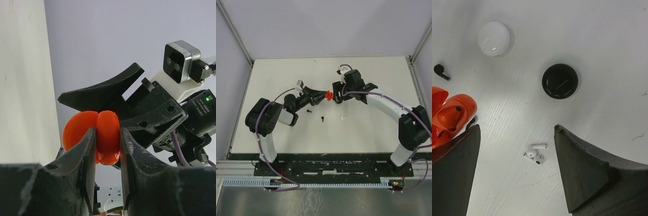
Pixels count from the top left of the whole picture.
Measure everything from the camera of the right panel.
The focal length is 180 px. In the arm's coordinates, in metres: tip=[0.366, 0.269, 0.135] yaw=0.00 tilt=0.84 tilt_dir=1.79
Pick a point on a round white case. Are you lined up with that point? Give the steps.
Round white case: pixel (493, 39)
Spot straight below the gripper: (536, 113)
Error right in the image ≈ -0.060 m
Error up in the image ≈ 0.108 m
Image right, in the arm's axes = (cos(yaw), sin(yaw)) = (cos(0.00), sin(0.00)) = (1.000, 0.000)
Image up, in the arm's axes = (-sin(yaw), cos(yaw)) = (0.000, 1.000)
Move = error right · image right + error up · image up = -0.060 · (1.000, 0.000) + 0.108 · (0.000, 1.000) = (-0.060, 0.108) m
Target = tip + move = (0.366, 0.269) + (-0.060, 0.108) = (0.306, 0.377) m
Length of the move = √((-0.060)² + 0.108²) = 0.124 m
Lined up (within 0.02 m)? 0.124 ≥ 0.02, so no
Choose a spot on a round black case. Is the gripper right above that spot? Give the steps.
Round black case: pixel (560, 80)
Spot straight below the gripper: (536, 113)
Error right in the image ≈ 0.034 m
Error up in the image ≈ 0.047 m
Image right, in the arm's axes = (cos(yaw), sin(yaw)) = (cos(0.00), sin(0.00)) = (1.000, 0.000)
Image up, in the arm's axes = (-sin(yaw), cos(yaw)) = (0.000, 1.000)
Move = error right · image right + error up · image up = 0.034 · (1.000, 0.000) + 0.047 · (0.000, 1.000) = (0.034, 0.047) m
Target = tip + move = (0.366, 0.269) + (0.034, 0.047) = (0.400, 0.316) m
Length of the move = √(0.034² + 0.047²) = 0.058 m
Lined up (within 0.02 m)? 0.058 ≥ 0.02, so no
